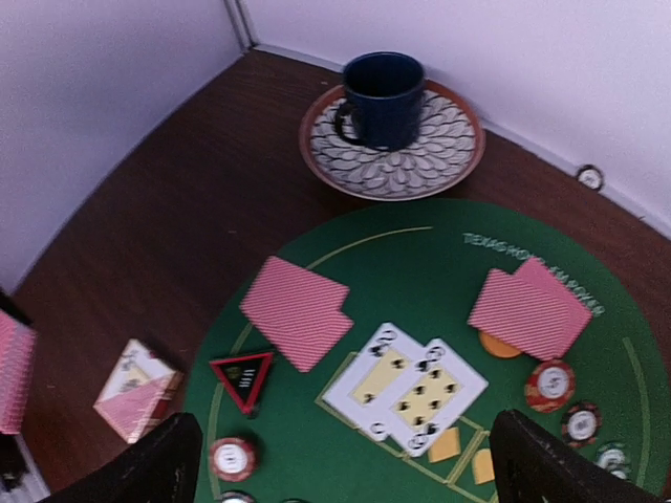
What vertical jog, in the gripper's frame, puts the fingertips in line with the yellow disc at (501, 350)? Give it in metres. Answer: The gripper should go 0.109 m down.
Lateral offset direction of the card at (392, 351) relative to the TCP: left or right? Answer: For the card at (392, 351), it's right.
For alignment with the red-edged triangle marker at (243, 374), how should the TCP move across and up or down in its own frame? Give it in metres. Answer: It's 0.089 m left and 0.134 m down.
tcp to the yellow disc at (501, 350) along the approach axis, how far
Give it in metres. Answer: 0.163 m or so.
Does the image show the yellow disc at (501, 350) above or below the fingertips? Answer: In the image, the yellow disc at (501, 350) is above the fingertips.
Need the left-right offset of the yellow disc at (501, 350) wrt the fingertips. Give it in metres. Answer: Just about 0.140 m right.
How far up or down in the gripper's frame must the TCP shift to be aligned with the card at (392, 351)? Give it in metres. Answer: Move 0.116 m down.
